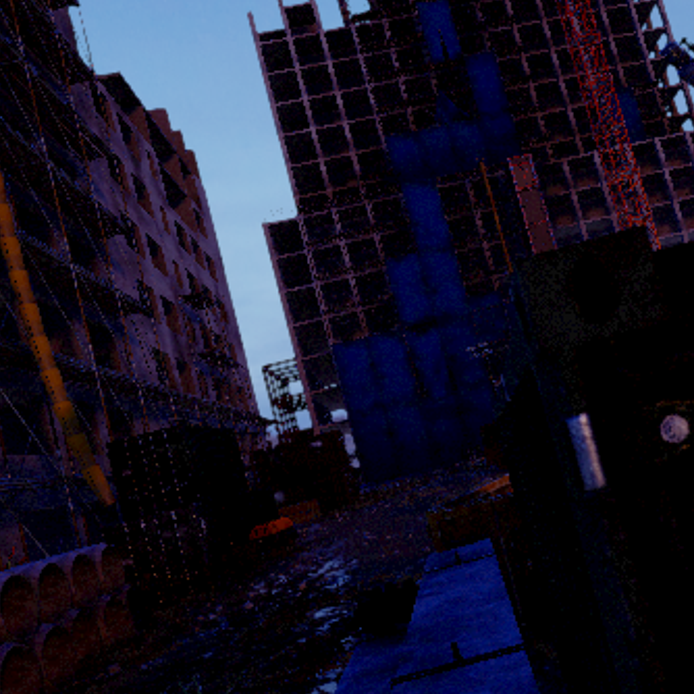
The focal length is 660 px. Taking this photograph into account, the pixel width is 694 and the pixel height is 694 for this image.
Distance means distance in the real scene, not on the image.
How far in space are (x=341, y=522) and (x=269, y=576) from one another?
1275cm

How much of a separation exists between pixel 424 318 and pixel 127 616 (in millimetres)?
60563

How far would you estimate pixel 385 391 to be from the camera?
241 feet

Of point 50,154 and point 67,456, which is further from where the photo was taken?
point 50,154

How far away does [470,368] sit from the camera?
240 feet

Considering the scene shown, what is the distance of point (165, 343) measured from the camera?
41.8 metres

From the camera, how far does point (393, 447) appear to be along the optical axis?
72421 millimetres

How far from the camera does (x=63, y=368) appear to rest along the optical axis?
82.8ft

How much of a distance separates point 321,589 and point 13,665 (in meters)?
6.00

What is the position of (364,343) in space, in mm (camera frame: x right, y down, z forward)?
(2489, -97, 74569)

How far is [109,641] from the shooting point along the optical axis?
46.4ft

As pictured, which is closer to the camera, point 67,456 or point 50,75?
point 67,456

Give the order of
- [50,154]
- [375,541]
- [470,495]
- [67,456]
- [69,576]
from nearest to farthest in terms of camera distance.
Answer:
[470,495] < [69,576] < [375,541] < [67,456] < [50,154]

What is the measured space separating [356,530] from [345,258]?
56389mm

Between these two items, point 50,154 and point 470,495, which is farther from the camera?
point 50,154

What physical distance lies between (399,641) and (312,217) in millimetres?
74552

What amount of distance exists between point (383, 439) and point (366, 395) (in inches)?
202

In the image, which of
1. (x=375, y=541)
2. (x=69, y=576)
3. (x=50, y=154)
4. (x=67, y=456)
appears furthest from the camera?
(x=50, y=154)

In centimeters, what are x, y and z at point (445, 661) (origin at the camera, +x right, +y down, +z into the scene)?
(45, 140, 282)

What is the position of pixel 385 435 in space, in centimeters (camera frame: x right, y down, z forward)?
(465, 990, 7274)

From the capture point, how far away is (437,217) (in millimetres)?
76378

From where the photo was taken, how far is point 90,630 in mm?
13973

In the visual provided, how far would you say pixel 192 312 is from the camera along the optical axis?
166 ft
